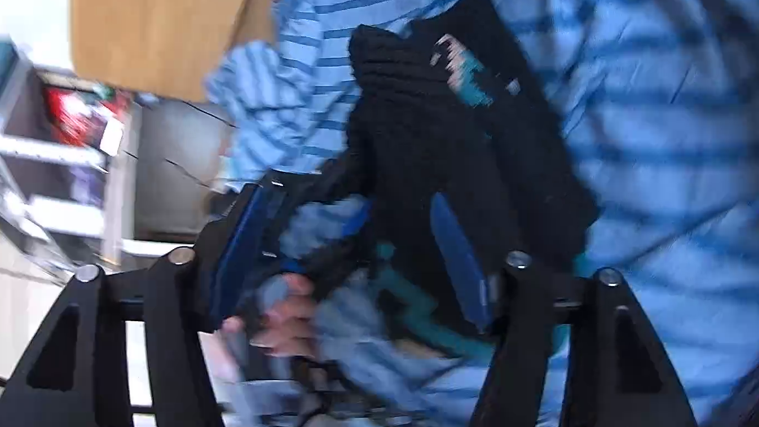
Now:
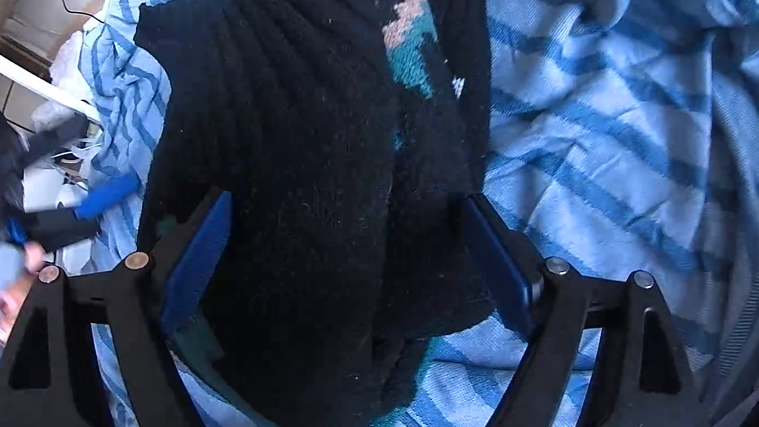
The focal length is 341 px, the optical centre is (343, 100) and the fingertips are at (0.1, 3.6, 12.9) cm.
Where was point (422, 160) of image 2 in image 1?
[509, 151]
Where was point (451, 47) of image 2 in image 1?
[496, 62]
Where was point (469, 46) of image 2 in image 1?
[505, 56]
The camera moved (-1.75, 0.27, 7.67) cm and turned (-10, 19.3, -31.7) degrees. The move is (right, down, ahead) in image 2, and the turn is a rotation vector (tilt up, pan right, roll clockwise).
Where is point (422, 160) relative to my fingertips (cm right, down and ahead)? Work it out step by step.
In image 1: (509, 151)
Lens distortion: too large to triangulate
Depth by eye ≈ 12.3 cm
Right of the camera = (x - centre x) * depth / focal length = (422 - 343) * 12.3 / 341 = 2.8 cm
Down from the camera = (y - centre y) * depth / focal length = (160 - 100) * 12.3 / 341 = 2.2 cm
Offset = (right, down, depth) - fingertips = (2.8, 2.2, 12.3) - (0.1, 3.6, 12.9) = (2.7, -1.4, -0.6) cm
Is that point where the fingertips would close? maybe
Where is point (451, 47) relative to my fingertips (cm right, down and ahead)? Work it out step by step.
In image 1: (496, 62)
Lens distortion: too large to triangulate
Depth by eye ≈ 17.3 cm
Right of the camera ≈ 5.8 cm
Down from the camera ≈ -2.8 cm
Offset = (right, down, depth) - fingertips = (5.8, -2.8, 17.3) - (0.1, 3.6, 12.9) = (5.7, -6.4, 4.4) cm
Is that point where the fingertips would close? no
